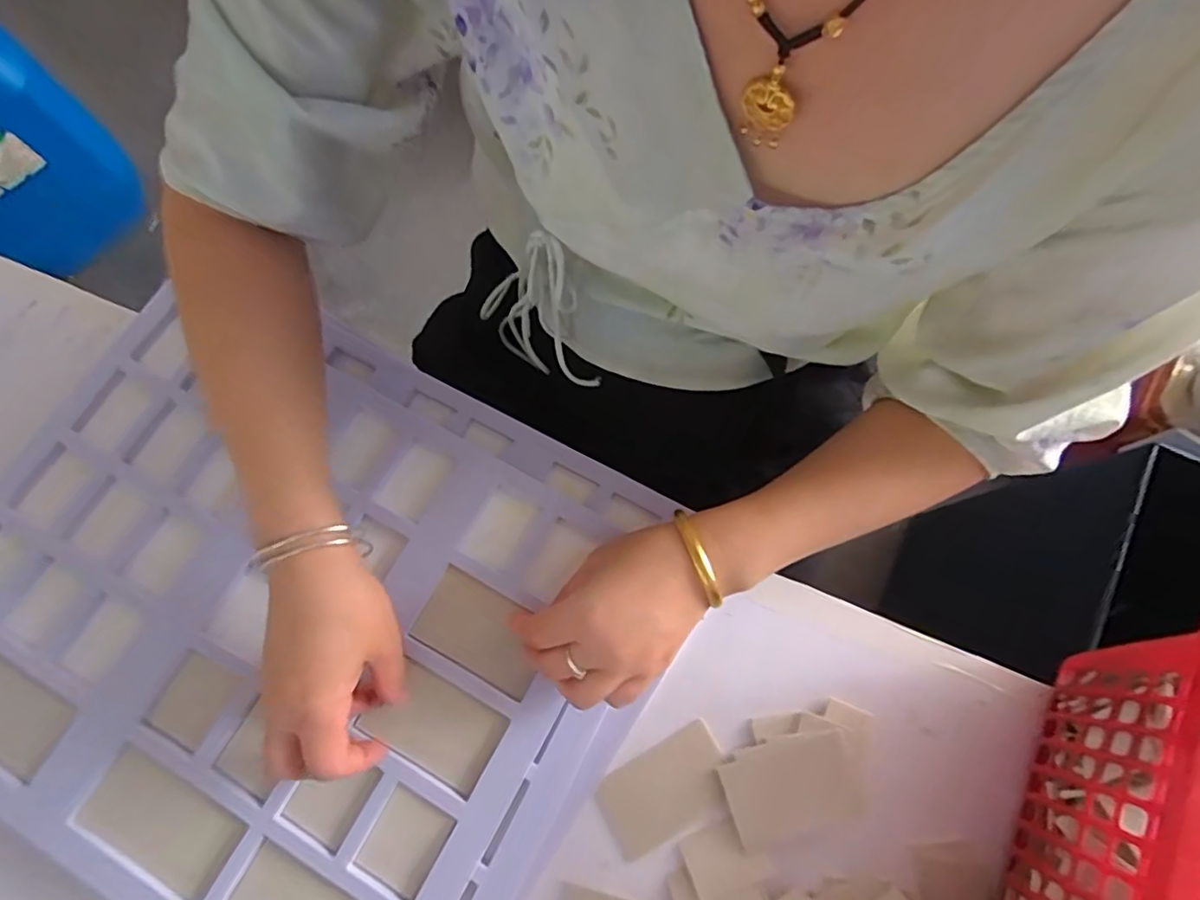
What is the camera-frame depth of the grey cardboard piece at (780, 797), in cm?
41.0
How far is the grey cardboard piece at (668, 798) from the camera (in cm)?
40.6
